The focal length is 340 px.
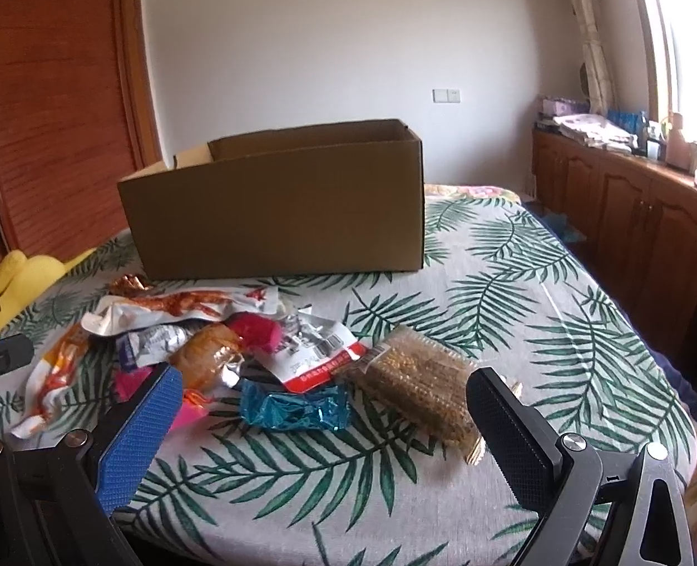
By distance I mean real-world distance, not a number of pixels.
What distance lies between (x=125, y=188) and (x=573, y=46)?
2561 millimetres

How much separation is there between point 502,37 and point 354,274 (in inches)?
85.20

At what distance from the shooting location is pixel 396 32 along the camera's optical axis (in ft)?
5.331

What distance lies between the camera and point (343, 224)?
29.8 centimetres

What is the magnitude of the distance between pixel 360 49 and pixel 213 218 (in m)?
1.938

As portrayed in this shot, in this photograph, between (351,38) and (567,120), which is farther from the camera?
(351,38)

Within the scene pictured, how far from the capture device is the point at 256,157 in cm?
26.7

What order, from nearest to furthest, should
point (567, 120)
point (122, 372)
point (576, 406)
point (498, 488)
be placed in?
point (498, 488)
point (576, 406)
point (122, 372)
point (567, 120)

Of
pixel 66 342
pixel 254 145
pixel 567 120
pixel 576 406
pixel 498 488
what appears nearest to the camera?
pixel 498 488

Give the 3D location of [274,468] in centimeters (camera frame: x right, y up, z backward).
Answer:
(-3.7, -9.7, -15.7)

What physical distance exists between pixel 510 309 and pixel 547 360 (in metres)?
0.061

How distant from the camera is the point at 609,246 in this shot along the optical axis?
122.7 centimetres

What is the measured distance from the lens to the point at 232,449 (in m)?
0.167

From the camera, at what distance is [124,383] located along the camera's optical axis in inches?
6.98

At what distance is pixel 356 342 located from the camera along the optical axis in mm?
233

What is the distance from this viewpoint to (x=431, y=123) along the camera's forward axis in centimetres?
191.2

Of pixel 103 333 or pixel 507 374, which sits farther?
pixel 103 333

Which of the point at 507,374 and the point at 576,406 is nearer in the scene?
the point at 576,406

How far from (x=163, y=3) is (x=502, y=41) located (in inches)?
89.07

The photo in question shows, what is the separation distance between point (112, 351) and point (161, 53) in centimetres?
241.8

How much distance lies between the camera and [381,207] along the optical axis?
0.945ft

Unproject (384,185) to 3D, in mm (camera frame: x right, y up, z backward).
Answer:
(31, 81, -278)

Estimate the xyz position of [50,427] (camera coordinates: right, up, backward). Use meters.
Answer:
(-0.214, -0.110, -0.162)
